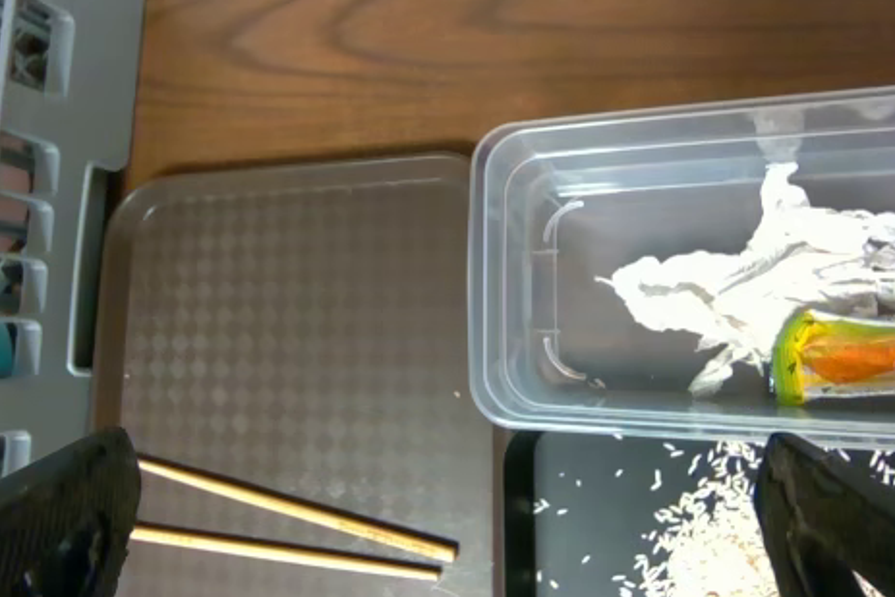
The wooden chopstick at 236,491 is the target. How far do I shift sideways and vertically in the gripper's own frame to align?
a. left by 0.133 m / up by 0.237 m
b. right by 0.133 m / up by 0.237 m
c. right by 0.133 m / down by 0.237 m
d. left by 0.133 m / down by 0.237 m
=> d
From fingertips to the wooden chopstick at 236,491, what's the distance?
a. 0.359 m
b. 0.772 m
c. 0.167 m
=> a
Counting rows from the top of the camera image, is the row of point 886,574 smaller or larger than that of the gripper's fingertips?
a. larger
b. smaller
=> a
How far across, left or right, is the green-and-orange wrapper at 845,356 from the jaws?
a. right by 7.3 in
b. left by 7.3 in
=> a
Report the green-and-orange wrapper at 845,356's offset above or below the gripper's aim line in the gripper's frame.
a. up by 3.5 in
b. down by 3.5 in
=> b
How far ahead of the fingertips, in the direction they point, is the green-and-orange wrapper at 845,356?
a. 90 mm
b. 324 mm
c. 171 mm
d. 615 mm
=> c
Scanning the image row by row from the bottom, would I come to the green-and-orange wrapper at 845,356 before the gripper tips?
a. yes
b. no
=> b
